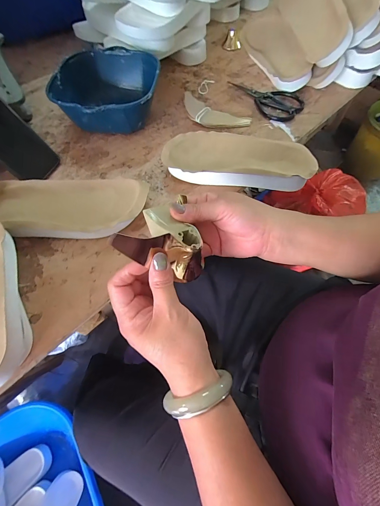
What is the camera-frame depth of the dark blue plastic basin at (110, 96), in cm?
47.3
